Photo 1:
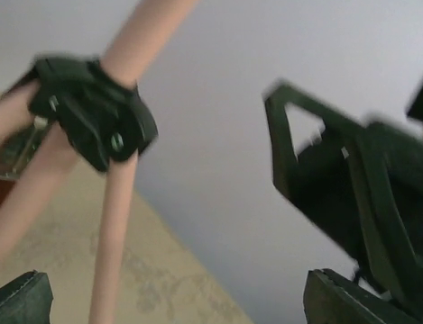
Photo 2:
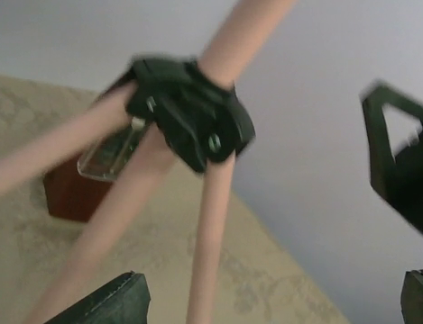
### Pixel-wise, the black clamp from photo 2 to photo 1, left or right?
Left.

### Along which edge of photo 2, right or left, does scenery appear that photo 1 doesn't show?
Left.

